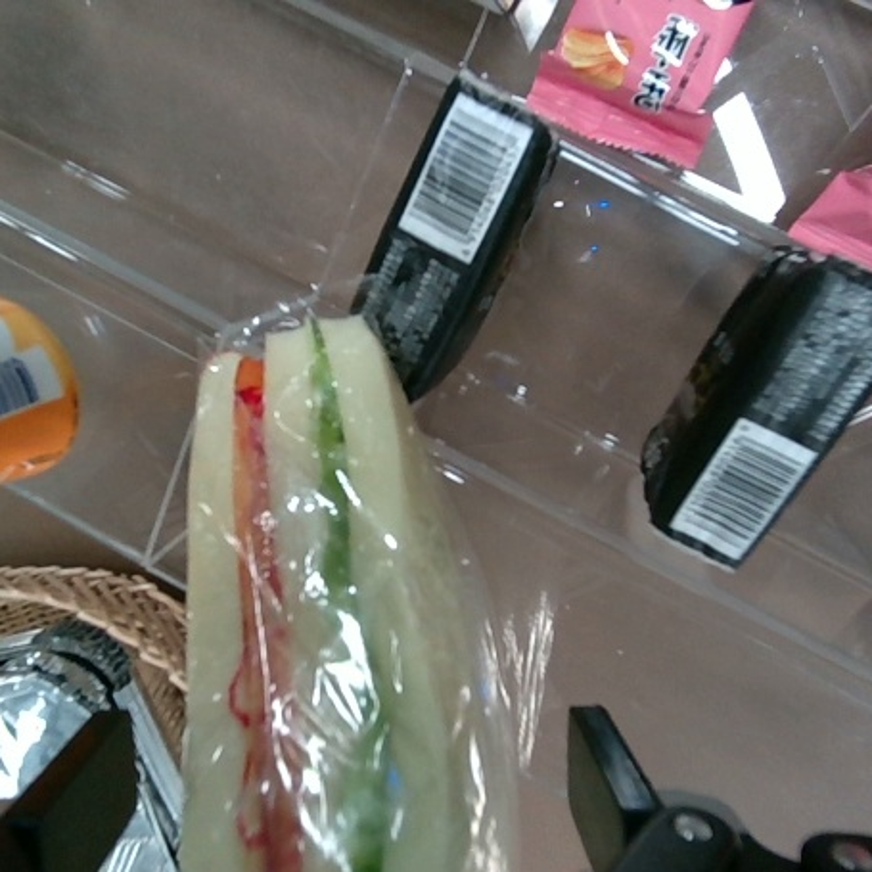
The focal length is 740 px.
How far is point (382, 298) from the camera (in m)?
0.182
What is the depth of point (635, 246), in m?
0.292
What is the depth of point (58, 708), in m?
0.345
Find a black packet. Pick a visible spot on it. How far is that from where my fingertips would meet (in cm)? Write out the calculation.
Where the fingertips would meet: at (358, 714), depth: about 15.5 cm
Black packet: at (815, 330), depth: about 16.1 cm
Forward = object depth - fingertip depth = 16.1 - 15.5 = 0.6 cm
Right of the fingertips: about 10.0 cm
Down from the fingertips: about -8.2 cm
Distance = sqrt(forward^2 + right^2 + down^2) = sqrt(0.6^2 + 10.0^2 + (-8.2)^2) = 12.9 cm
